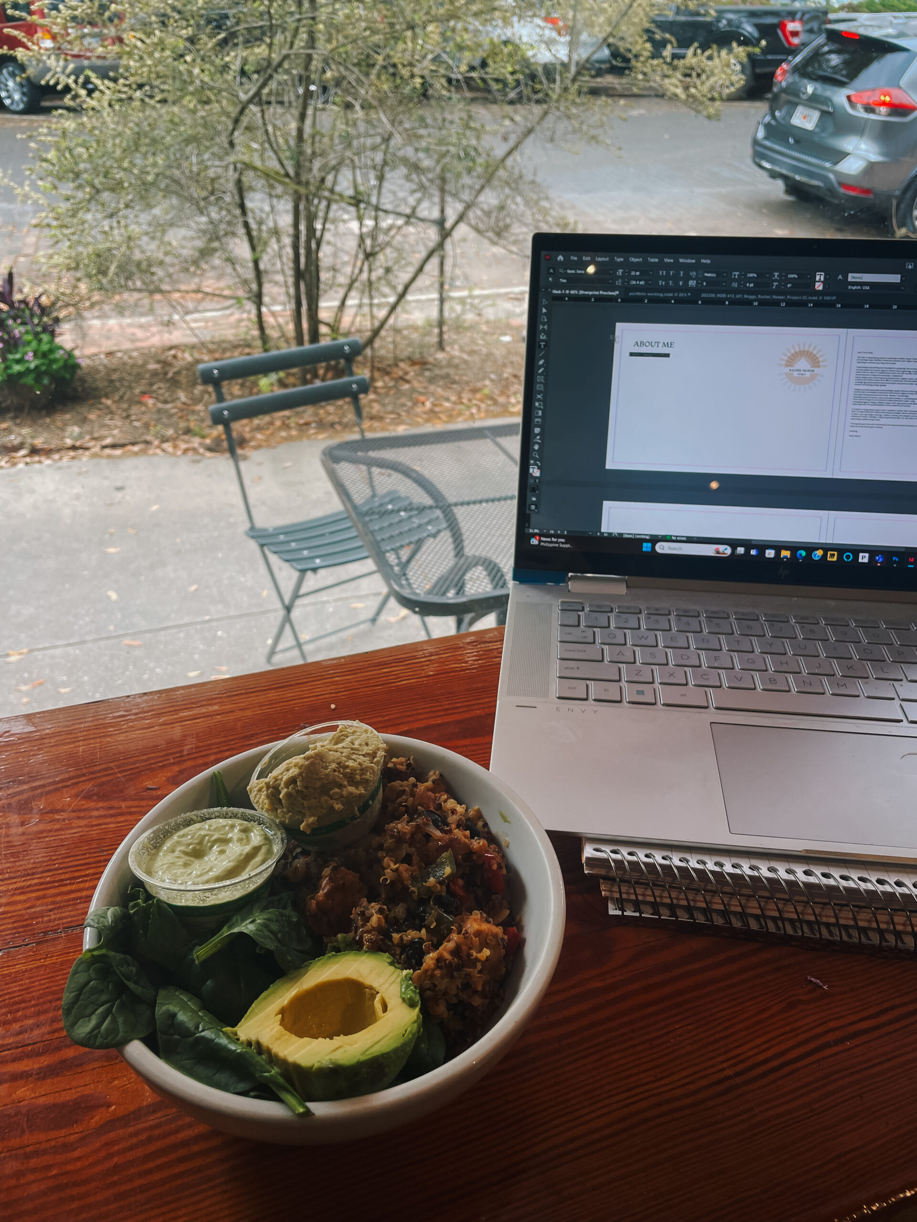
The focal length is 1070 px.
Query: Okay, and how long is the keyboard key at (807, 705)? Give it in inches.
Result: 4.6 in
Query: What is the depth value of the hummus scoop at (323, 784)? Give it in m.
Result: 0.457 m
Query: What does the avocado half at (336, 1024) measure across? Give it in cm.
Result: 6.8 cm
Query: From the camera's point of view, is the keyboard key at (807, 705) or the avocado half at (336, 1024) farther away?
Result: the keyboard key
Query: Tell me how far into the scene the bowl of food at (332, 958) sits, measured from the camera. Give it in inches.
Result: 16.5 in
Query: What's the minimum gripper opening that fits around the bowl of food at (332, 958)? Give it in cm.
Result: 19.8 cm
